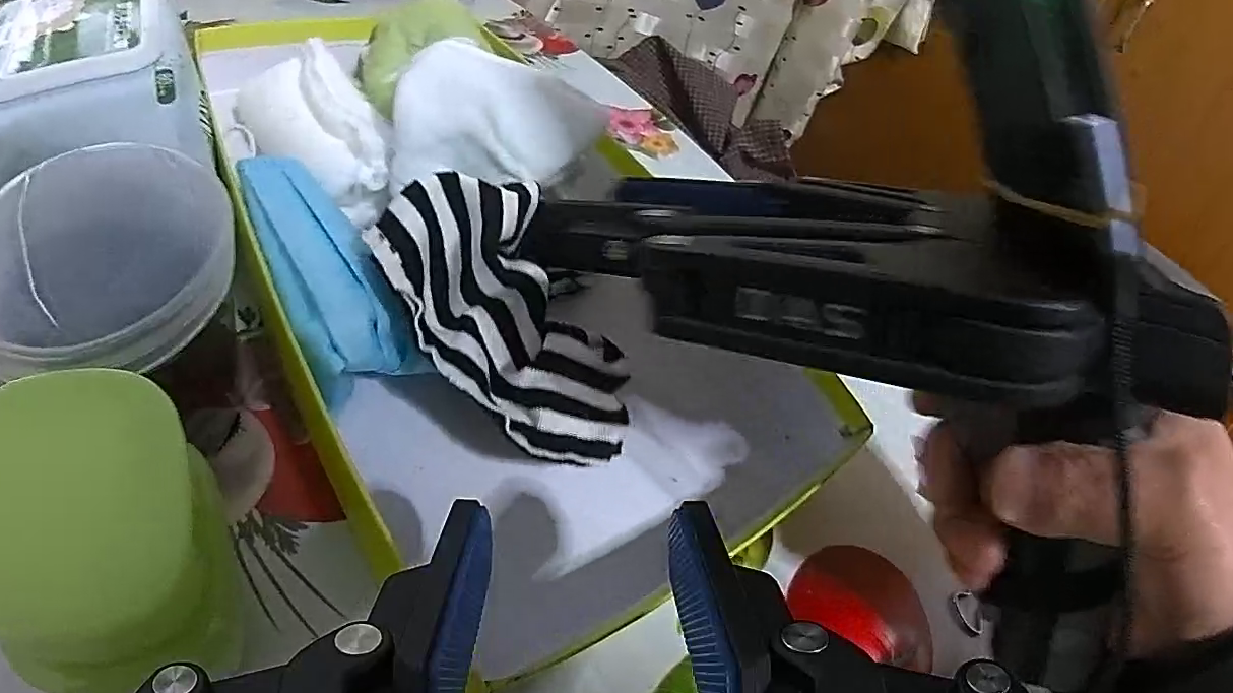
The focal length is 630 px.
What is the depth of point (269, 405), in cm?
16.0
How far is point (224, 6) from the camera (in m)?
0.311
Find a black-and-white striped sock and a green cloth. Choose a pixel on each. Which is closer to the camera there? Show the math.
Black-and-white striped sock: at (445, 240), depth ≈ 15.0 cm
Green cloth: at (428, 20), depth ≈ 25.0 cm
Depths: 15.0 < 25.0
Answer: black-and-white striped sock
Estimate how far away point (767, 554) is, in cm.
18.7
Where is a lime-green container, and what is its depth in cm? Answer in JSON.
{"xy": [83, 533], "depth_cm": 6.9}
